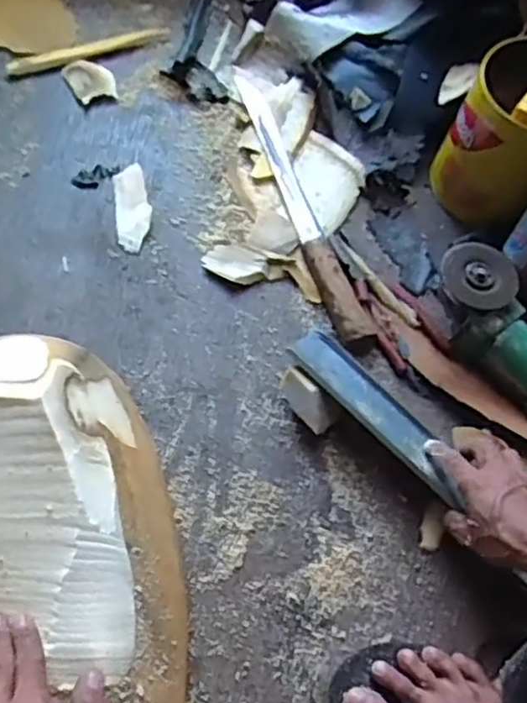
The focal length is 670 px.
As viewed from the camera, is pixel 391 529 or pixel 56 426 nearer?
pixel 56 426

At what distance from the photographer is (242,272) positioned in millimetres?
797

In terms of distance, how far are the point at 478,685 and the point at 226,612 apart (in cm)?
23.1

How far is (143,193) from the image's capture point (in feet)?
2.704

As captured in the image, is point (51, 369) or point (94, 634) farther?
point (51, 369)

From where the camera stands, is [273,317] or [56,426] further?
[273,317]

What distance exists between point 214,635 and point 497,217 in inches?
23.17

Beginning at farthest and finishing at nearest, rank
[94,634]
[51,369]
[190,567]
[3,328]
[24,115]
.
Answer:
[24,115]
[3,328]
[190,567]
[51,369]
[94,634]

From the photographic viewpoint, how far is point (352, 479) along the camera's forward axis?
698mm

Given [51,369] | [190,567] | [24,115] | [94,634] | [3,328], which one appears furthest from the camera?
[24,115]

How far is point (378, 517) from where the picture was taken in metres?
0.682

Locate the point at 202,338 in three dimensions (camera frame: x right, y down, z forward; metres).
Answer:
(-0.072, -0.010, 0.748)

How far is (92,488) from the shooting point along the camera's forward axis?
1.675 ft

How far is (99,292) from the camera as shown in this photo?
2.517 feet

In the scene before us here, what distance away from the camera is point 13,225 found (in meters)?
0.795

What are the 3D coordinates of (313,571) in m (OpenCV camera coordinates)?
(0.046, 0.218, 0.646)

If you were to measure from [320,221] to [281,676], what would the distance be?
1.716ft

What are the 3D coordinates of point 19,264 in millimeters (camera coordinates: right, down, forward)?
(-290, -100, 768)

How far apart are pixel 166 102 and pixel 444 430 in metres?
0.560

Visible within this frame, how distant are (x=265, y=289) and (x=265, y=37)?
15.56 inches

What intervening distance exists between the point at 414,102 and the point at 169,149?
0.321m

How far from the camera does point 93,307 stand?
756 mm

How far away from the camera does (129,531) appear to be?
537mm
